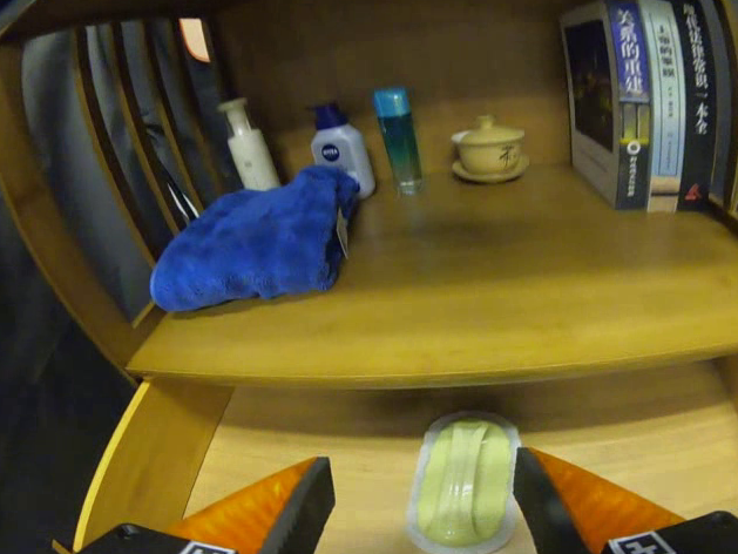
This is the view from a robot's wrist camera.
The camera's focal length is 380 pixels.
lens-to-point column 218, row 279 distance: 0.282 m
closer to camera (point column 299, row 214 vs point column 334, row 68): Point column 299, row 214
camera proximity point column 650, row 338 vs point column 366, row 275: Point column 650, row 338
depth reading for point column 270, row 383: 0.233 m
